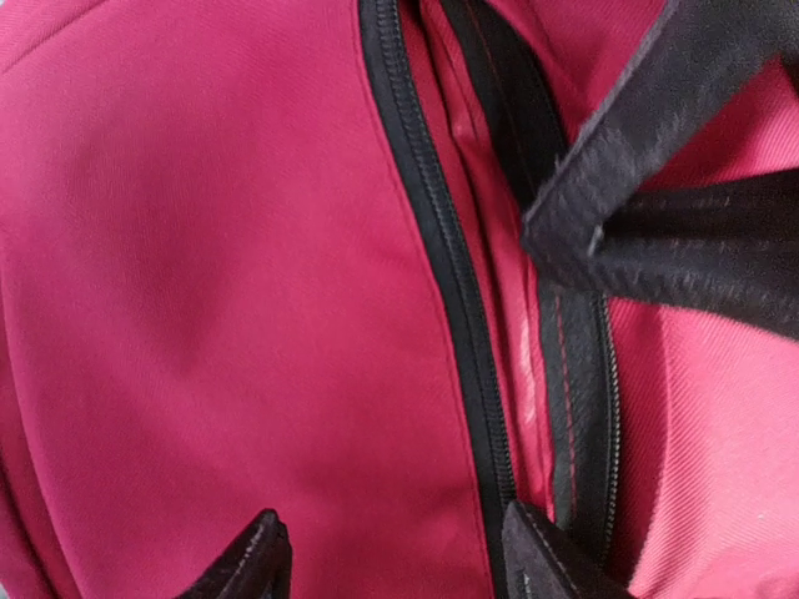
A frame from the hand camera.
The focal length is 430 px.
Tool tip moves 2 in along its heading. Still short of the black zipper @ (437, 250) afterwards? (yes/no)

no

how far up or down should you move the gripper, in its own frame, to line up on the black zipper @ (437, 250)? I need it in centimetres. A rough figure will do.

up by 6 cm

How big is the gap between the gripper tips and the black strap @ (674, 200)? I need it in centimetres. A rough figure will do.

9 cm

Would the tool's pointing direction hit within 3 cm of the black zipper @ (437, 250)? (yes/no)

no

